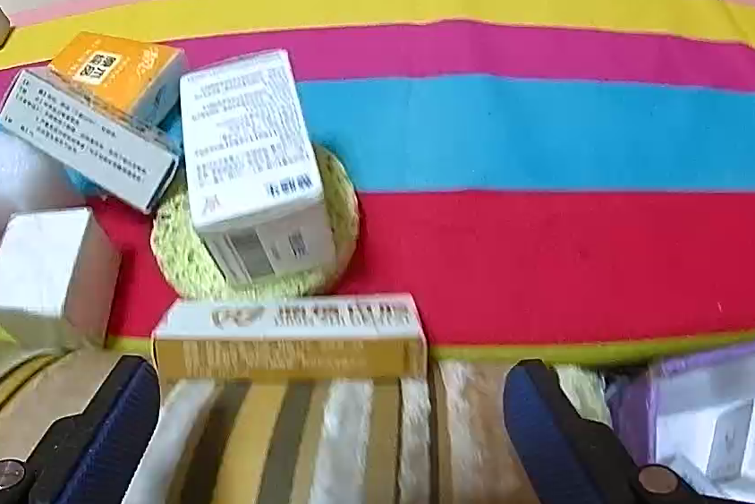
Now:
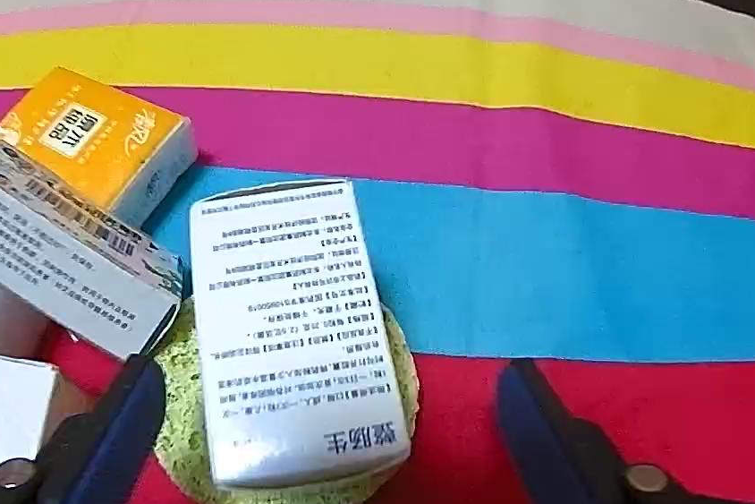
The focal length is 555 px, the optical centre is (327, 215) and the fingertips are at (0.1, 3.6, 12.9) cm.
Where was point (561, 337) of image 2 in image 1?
[480, 176]
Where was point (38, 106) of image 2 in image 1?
[69, 57]
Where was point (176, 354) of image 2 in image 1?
[178, 202]
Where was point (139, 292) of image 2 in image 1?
[150, 151]
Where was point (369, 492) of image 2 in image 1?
[321, 279]
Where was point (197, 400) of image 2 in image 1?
[193, 228]
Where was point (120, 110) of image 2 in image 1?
[132, 50]
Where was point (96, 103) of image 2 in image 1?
[114, 49]
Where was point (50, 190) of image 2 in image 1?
[85, 93]
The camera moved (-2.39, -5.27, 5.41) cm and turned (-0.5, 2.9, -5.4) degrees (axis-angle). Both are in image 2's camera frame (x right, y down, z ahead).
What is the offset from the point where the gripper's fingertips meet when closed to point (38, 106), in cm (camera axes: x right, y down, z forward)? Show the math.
Match in image 1: (69, 57)
Lens distortion: too large to triangulate
Depth ~ 19.0 cm
Right of the camera ~ -11.2 cm
Down from the camera ~ -4.2 cm
From the fingertips = (right, down, depth) - fingertips = (-11.2, -4.2, 19.0) - (0.1, 3.6, 12.9) = (-11.3, -7.8, 6.1) cm
Between the fingers? no
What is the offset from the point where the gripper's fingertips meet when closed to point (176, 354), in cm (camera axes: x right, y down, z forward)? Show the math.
Match in image 1: (178, 202)
Lens distortion: small
Corrected for the turn = (178, 202) rotated by (0.5, -2.9, 5.4) degrees = (150, 181)
Disparity in y = 181 - 354 = -173 px
Pixels from centre = 181 - 215 = -34 px
Depth = (focal length * move down - pixels from centre * move ahead) / disparity = (555 * (-5.27) - (-34) * 5.41) / (-173) = (-2924.85 - (-183.94)) / (-173) = -2740.91 / (-173) = 15.8 cm
Right of the camera ~ -4.5 cm
Down from the camera ~ 4.2 cm
From the fingertips = (right, down, depth) - fingertips = (-4.5, 4.2, 15.8) - (0.1, 3.6, 12.9) = (-4.6, 0.6, 2.9) cm
Between the fingers? no
